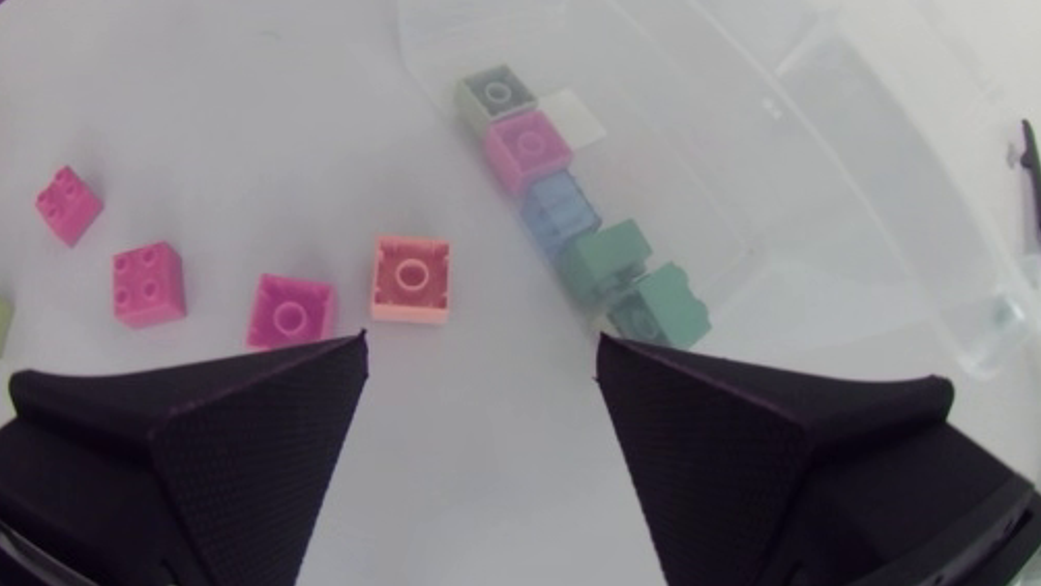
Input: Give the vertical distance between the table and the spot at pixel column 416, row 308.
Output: 0.9 in
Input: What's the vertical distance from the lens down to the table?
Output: 7.9 in
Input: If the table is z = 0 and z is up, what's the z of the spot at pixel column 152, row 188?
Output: 0.0 in
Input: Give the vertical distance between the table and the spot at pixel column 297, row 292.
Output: 0.7 in
